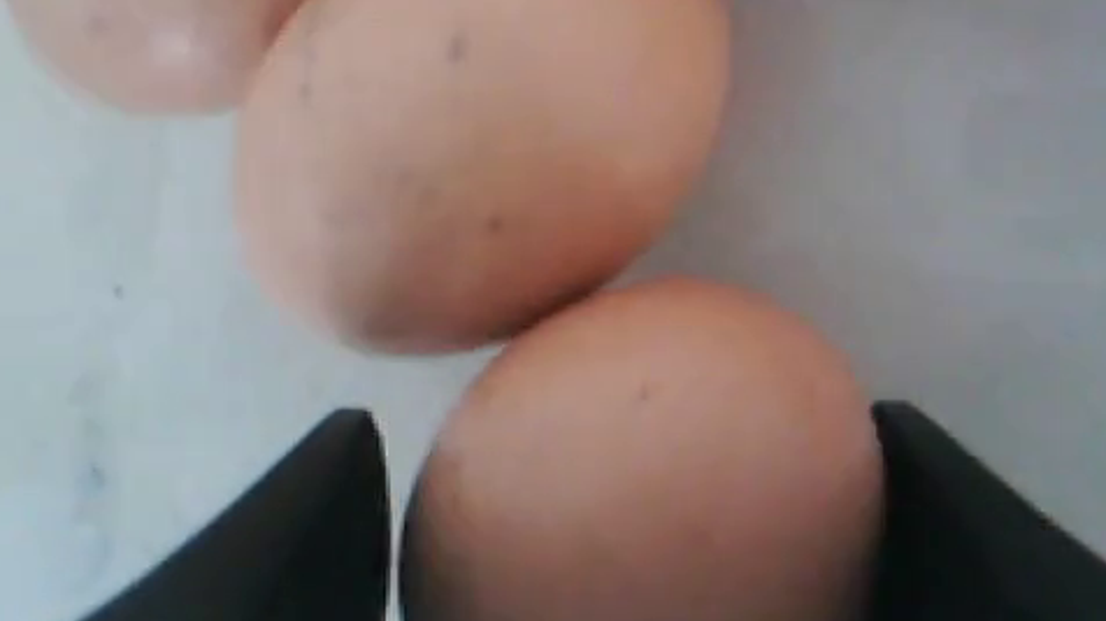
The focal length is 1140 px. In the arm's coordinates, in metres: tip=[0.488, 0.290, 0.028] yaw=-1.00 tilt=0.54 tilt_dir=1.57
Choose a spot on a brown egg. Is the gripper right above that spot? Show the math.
Brown egg: at (644, 512)
Where the gripper would land: (623, 489)
Gap right in the image ≈ 0.013 m
Gap up in the image ≈ 0.007 m, ignoring height (the point only appears below the landing spot because of the viewpoint)
Image right, in the arm's axes = (cos(yaw), sin(yaw)) = (cos(-1.00), sin(-1.00)) = (0.540, -0.841)
Image up, in the arm's axes = (-sin(yaw), cos(yaw)) = (0.841, 0.540)
Move = gap right × image right + gap up × image up = 0.013 × (0.540, -0.841) + 0.007 × (0.841, 0.540) = (0.013, -0.007) m
New position = tip + move = (0.488, 0.290) + (0.013, -0.007) = (0.501, 0.283) m
Length of the move = √(0.013² + (-0.007)²) = 0.015 m
Lined up (within 0.02 m)? 0.015 < 0.02, so yes
